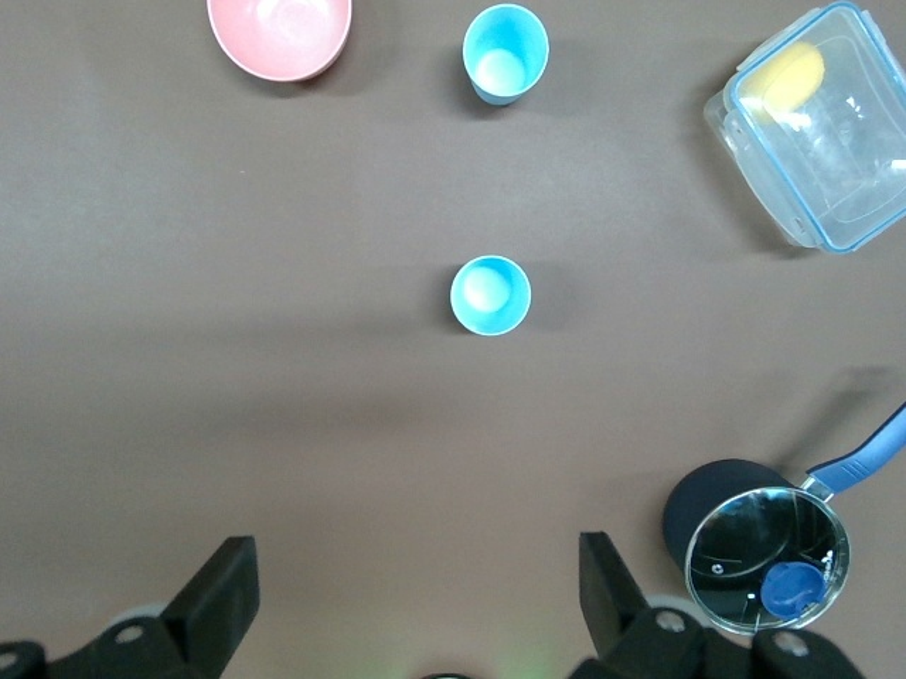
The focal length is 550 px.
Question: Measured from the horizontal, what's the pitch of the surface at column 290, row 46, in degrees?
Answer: 10°

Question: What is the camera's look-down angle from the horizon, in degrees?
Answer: 80°

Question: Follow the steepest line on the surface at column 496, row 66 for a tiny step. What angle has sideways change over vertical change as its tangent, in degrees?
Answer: 87°

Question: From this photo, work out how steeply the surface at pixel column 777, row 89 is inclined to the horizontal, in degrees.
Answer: 8°

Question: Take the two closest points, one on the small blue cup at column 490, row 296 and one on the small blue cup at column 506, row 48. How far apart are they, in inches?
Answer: 5.6 in

